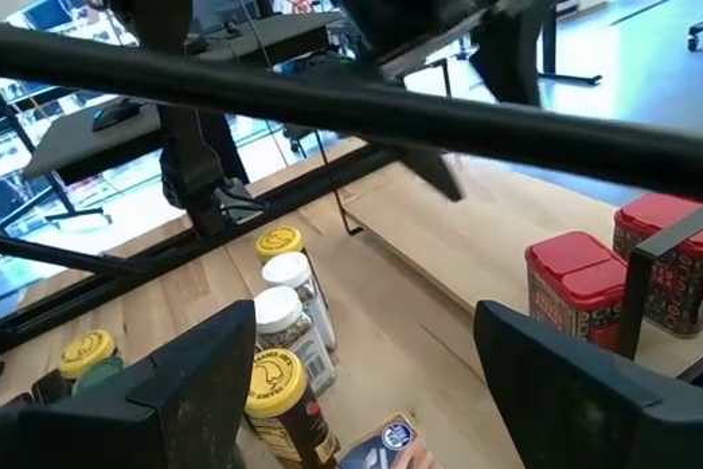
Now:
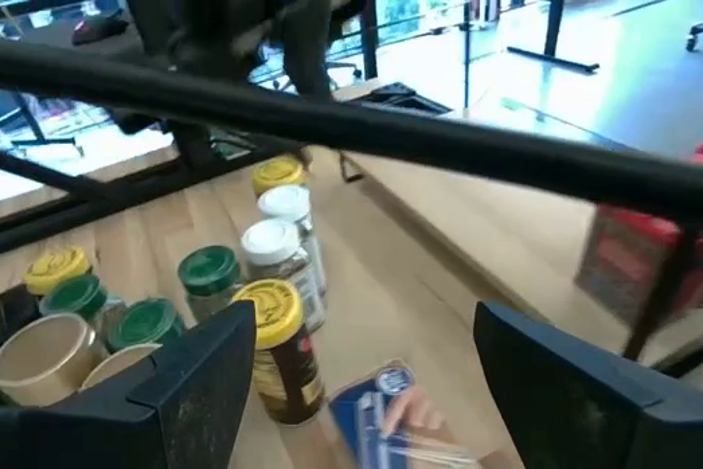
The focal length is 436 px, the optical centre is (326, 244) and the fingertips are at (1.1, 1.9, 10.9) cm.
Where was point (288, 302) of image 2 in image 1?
[291, 370]
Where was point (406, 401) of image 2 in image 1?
[409, 455]
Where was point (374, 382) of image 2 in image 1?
[378, 438]
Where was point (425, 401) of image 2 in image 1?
[426, 454]
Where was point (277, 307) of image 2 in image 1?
[281, 376]
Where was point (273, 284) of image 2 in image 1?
[276, 353]
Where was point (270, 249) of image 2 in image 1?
[274, 317]
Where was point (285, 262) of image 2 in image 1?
[290, 328]
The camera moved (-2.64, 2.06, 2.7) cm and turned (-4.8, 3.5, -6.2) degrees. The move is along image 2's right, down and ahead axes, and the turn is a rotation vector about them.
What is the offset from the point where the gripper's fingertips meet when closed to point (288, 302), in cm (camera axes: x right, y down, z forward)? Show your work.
Match in image 1: (291, 370)
Lens distortion: small
Without the rotation = (291, 370) rotated by (4.8, -3.5, 6.2) degrees = (254, 326)
Shift in x = 254 - 288 = -34 px
Pixels from centre = 254 - 326 = -72 px
Depth = (focal length * move right - pixels from centre * move ahead) / shift = (436 * (-2.64) - (-72) * 2.7) / (-34) = (-1151.04 - (-194.4)) / (-34) = -956.64 / (-34) = 28.1 cm
Right of the camera = (x - centre x) * depth / focal length = (288 - 326) * 28.1 / 436 = -2.4 cm
Down from the camera = (y - centre y) * depth / focal length = (302 - 244) * 28.1 / 436 = 3.7 cm
From the fingertips = (right, down, depth) - fingertips = (-2.4, 3.7, 28.1) - (1.1, 1.9, 10.9) = (-3.5, 1.8, 17.2) cm
Between the fingers? no
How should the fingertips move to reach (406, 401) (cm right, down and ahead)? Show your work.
Match in image 1: (409, 455)
Lens distortion: small
Without the rotation = (409, 455) rotated by (4.8, -3.5, 6.2) degrees = (359, 416)
Shift in x = 359 - 406 = -47 px
Pixels from centre = 359 - 326 = 33 px
Depth = (focal length * move right - pixels from centre * move ahead) / shift = (436 * (-2.64) - 33 * 2.7) / (-47) = (-1151.04 - 89.1) / (-47) = -1240.14 / (-47) = 26.4 cm
Right of the camera = (x - centre x) * depth / focal length = (406 - 326) * 26.4 / 436 = 4.8 cm
Down from the camera = (y - centre y) * depth / focal length = (401 - 244) * 26.4 / 436 = 9.5 cm
From the fingertips = (right, down, depth) - fingertips = (4.8, 9.5, 26.4) - (1.1, 1.9, 10.9) = (3.7, 7.6, 15.5) cm
Between the fingers? no
